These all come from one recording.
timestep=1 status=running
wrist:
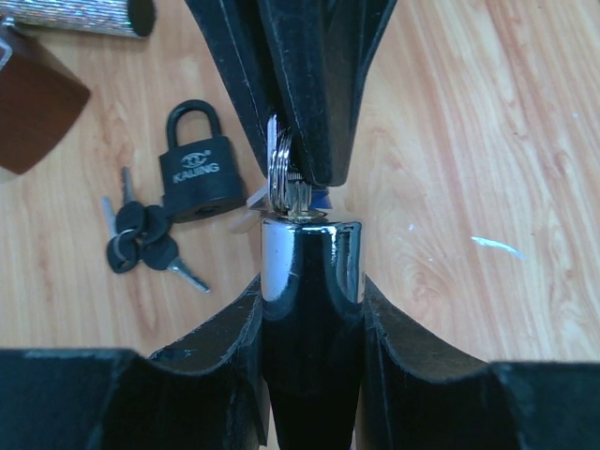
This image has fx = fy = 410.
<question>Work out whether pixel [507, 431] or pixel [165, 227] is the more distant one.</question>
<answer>Pixel [165, 227] is the farther one.</answer>
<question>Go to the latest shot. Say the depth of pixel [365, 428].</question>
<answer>Its depth is about 98 millimetres.</answer>
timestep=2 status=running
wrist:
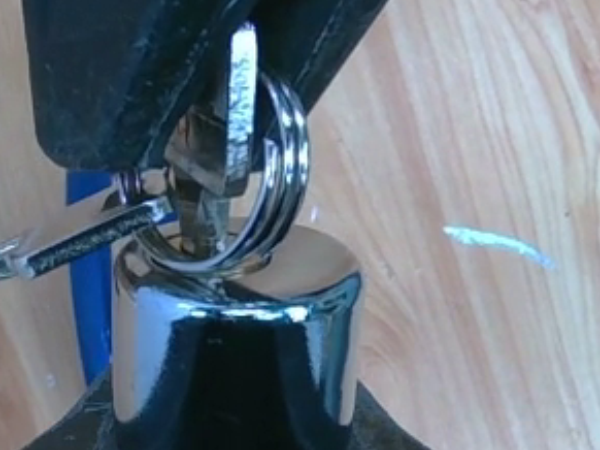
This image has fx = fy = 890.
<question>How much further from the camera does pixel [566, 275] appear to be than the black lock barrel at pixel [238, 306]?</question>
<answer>Depth difference is 193 millimetres.</answer>
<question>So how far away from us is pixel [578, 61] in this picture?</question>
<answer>The camera is 282 millimetres from pixel [578, 61].</answer>
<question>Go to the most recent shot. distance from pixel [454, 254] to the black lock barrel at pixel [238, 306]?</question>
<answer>Somewhere around 198 millimetres.</answer>
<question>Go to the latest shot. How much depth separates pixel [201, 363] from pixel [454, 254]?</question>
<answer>About 189 millimetres.</answer>
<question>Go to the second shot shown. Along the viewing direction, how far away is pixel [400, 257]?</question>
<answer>Estimated at 271 millimetres.</answer>
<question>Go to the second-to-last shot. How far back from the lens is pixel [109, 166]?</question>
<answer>That's 327 millimetres.</answer>
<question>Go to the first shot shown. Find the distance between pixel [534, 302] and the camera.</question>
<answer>Maybe 246 millimetres.</answer>
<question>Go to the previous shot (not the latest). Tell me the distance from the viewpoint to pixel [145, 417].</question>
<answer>I'd estimate 39 millimetres.</answer>
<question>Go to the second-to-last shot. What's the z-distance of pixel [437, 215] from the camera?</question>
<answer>It's about 267 millimetres away.</answer>
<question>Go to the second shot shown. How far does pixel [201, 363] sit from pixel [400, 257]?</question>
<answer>That's roughly 192 millimetres.</answer>
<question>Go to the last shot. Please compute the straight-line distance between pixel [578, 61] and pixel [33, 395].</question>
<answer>About 194 millimetres, straight-line.</answer>
